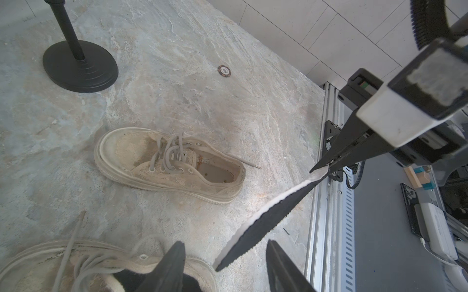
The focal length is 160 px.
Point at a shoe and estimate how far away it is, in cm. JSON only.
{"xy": [145, 159], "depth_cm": 26.4}
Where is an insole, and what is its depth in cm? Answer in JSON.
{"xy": [215, 174], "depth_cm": 30.6}
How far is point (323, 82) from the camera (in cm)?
67.0
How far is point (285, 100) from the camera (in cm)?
52.2
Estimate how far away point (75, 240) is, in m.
0.198
